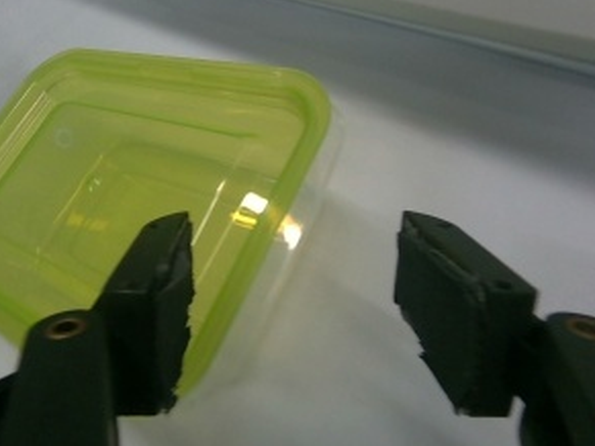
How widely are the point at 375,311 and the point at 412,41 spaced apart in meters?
0.12

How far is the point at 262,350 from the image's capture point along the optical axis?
0.504 ft

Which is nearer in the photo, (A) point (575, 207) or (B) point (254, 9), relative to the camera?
(A) point (575, 207)

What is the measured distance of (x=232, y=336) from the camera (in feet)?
0.52

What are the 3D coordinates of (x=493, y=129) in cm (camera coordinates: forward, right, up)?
(16.6, 7.0, 3.3)

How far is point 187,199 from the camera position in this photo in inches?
7.28

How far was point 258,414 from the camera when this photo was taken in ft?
0.47

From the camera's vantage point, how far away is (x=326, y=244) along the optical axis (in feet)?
0.54

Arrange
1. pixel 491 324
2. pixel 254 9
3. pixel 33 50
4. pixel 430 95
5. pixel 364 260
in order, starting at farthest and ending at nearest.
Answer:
pixel 33 50 → pixel 254 9 → pixel 430 95 → pixel 364 260 → pixel 491 324

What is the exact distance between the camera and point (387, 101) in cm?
18.6

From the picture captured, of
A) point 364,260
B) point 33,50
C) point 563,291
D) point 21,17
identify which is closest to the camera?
point 563,291

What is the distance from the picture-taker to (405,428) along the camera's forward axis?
13.1 centimetres

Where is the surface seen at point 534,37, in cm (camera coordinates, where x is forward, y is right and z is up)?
(16.4, 8.3, 6.5)

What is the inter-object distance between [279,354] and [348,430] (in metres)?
0.03

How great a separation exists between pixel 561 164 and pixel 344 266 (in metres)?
0.08

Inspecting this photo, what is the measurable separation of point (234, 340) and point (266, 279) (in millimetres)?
25

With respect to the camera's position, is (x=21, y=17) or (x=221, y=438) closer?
(x=221, y=438)

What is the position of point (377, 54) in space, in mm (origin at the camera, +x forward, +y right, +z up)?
(198, 35, 74)

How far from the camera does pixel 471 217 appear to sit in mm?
154

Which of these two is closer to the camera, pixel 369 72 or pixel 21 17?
pixel 369 72

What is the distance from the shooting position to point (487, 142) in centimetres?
16.4

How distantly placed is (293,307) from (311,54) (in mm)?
122

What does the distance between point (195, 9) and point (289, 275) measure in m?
0.18
